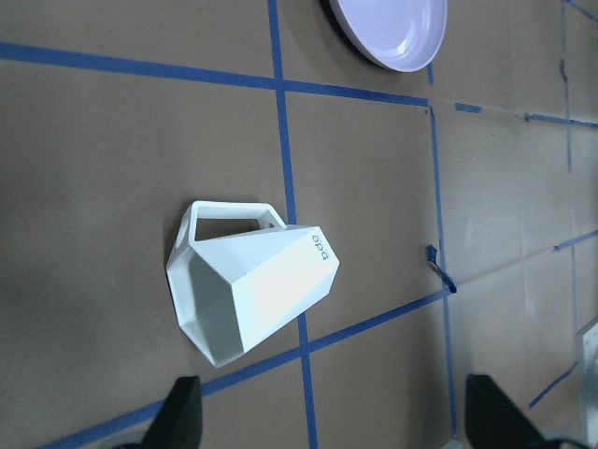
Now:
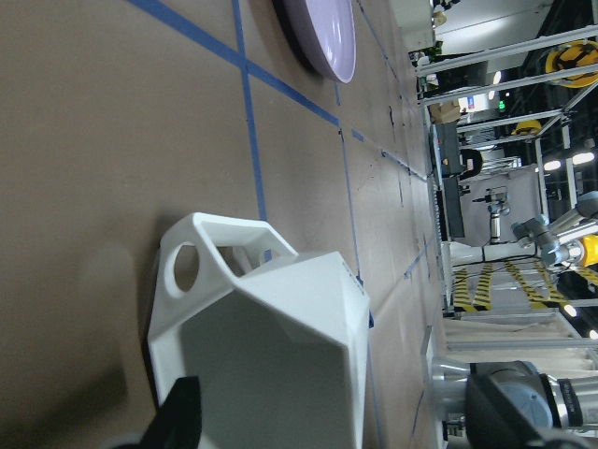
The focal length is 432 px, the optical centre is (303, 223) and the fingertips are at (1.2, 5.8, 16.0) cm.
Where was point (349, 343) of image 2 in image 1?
[232, 284]
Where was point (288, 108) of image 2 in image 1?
[338, 107]
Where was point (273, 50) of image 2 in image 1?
[322, 62]
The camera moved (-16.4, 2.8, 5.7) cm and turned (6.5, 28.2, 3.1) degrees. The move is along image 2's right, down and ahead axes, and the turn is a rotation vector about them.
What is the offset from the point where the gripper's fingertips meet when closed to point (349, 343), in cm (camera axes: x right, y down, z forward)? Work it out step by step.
Same point in image 1: (232, 284)
Lens distortion: small
Corrected for the turn = (232, 284) rotated by (-6.5, -28.2, -3.1) degrees = (-29, 370)
Disparity in x = -29 - 349 = -378 px
Pixels from centre = -29 - 303 = -332 px
Depth = (focal length × move right - pixels from centre × move ahead) / disparity = (432 × (-16.4) - (-332) × 5.7) / (-378) = (-7084.8 - (-1892.4)) / (-378) = -5192.4 / (-378) = 13.7 cm
Right of the camera = (x - centre x) × depth / focal length = (349 - 303) × 13.7 / 432 = 1.5 cm
Down from the camera = (y - centre y) × depth / focal length = (343 - 223) × 13.7 / 432 = 3.8 cm
Offset = (right, down, depth) - fingertips = (1.5, 3.8, 13.7) - (1.2, 5.8, 16.0) = (0.3, -2.0, -2.3) cm
Between the fingers? no
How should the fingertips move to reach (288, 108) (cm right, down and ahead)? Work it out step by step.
Same point in image 1: (338, 107)
Lens distortion: small
Corrected for the turn = (338, 107) rotated by (-6.5, -28.2, -3.1) degrees = (111, 155)
Disparity in x = 111 - 288 = -177 px
Pixels from centre = 111 - 303 = -192 px
Depth = (focal length × move right - pixels from centre × move ahead) / disparity = (432 × (-16.4) - (-192) × 5.7) / (-177) = (-7084.8 - (-1094.4)) / (-177) = -5990.4 / (-177) = 33.8 cm
Right of the camera = (x - centre x) × depth / focal length = (288 - 303) × 33.8 / 432 = -1.2 cm
Down from the camera = (y - centre y) × depth / focal length = (108 - 223) × 33.8 / 432 = -9.0 cm
Offset = (right, down, depth) - fingertips = (-1.2, -9.0, 33.8) - (1.2, 5.8, 16.0) = (-2.4, -14.8, 17.8) cm
Between the fingers? no
